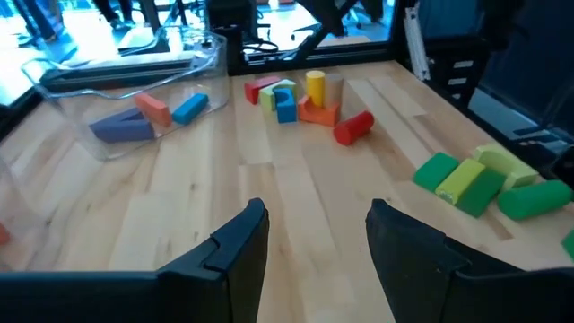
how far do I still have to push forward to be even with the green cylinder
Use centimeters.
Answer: 16.6 cm.
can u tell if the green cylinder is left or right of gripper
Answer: Hmm, right.
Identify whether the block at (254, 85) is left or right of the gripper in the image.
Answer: That's left.
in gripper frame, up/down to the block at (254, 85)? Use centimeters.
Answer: Roughly 1.2 cm up.
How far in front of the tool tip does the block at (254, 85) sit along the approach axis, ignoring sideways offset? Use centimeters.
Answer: Approx. 42.6 cm.
